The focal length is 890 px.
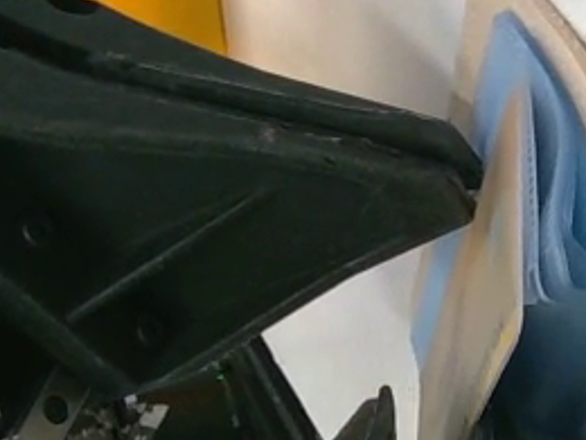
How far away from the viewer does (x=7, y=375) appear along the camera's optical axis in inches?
7.43

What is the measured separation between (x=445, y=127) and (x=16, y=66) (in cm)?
7.3

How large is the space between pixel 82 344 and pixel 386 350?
0.367ft

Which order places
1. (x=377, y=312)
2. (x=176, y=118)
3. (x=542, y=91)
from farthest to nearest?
(x=377, y=312)
(x=176, y=118)
(x=542, y=91)

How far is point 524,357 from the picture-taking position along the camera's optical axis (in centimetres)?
13.2

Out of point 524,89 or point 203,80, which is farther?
point 203,80

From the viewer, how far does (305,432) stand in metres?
0.44

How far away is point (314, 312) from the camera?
13.80 inches

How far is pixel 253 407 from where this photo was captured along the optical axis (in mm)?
506

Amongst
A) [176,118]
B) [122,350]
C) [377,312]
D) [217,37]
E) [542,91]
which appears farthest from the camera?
[217,37]

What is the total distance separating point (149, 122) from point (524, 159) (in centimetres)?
6.3

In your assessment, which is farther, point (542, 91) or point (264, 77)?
point (264, 77)

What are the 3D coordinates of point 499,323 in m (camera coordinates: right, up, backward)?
(0.031, -0.016, -0.132)

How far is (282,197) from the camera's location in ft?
0.54

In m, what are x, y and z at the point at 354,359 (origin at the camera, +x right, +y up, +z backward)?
(0.021, -0.048, -0.304)

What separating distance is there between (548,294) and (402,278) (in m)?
0.11

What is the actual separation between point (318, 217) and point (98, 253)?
0.140ft

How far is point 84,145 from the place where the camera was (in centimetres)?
15.6

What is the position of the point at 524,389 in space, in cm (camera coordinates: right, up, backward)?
(3.6, -2.6, -13.4)

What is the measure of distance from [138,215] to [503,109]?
2.74 inches

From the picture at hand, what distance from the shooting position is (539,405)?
131 millimetres

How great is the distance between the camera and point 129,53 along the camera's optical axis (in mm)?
171

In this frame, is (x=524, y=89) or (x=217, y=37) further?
(x=217, y=37)
